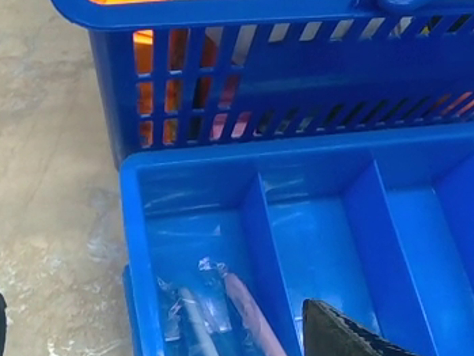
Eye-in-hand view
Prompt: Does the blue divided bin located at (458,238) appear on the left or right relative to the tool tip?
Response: Right

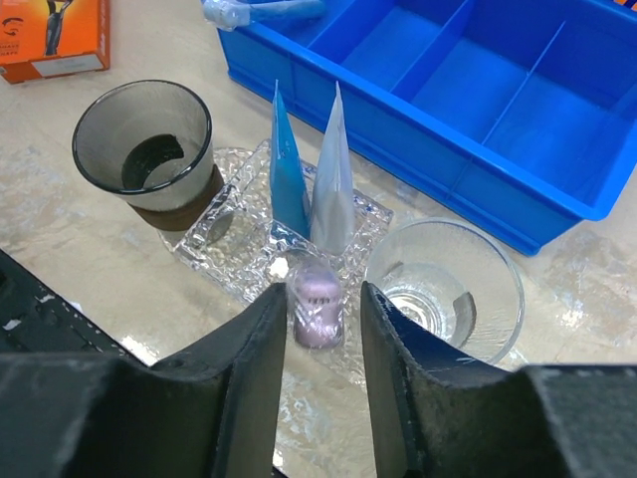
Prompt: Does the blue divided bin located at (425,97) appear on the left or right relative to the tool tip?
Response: Right

